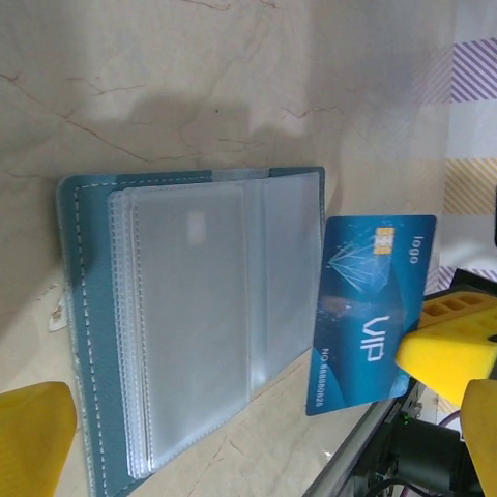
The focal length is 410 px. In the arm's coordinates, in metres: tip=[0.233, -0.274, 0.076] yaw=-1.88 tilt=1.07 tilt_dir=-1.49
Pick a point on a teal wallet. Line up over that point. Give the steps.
Teal wallet: pixel (186, 321)
Going straight down, the gripper lands at: (117, 361)
Error right in the picture ≈ 0.027 m
Error up in the picture ≈ 0.005 m
Picture right, in the arm's axes = (cos(yaw), sin(yaw)) = (cos(-1.88), sin(-1.88)) = (-0.304, -0.953)
Picture up, in the arm's axes = (-sin(yaw), cos(yaw)) = (0.953, -0.304)
Move = error right × picture right + error up × picture up = 0.027 × (-0.304, -0.953) + 0.005 × (0.953, -0.304) = (-0.003, -0.027) m
New position = tip + move = (0.233, -0.274) + (-0.003, -0.027) = (0.230, -0.301) m
Distance to move = √((-0.003)² + (-0.027)²) = 0.027 m
Lined up before the move (within 0.02 m)? 0.027 ≥ 0.02, so no
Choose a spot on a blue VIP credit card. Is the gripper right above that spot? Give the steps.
Blue VIP credit card: pixel (373, 311)
Going straight down, the gripper lands at: (117, 361)
Error right in the picture ≈ 0.083 m
Error up in the picture ≈ 0.002 m
Picture right, in the arm's axes = (cos(yaw), sin(yaw)) = (cos(-1.88), sin(-1.88)) = (-0.304, -0.953)
Picture up, in the arm's axes = (-sin(yaw), cos(yaw)) = (0.953, -0.304)
Move = error right × picture right + error up × picture up = 0.083 × (-0.304, -0.953) + 0.002 × (0.953, -0.304) = (-0.023, -0.080) m
New position = tip + move = (0.233, -0.274) + (-0.023, -0.080) = (0.210, -0.354) m
Distance to move = √((-0.023)² + (-0.080)²) = 0.083 m
Lined up (within 0.02 m)? 0.083 ≥ 0.02, so no
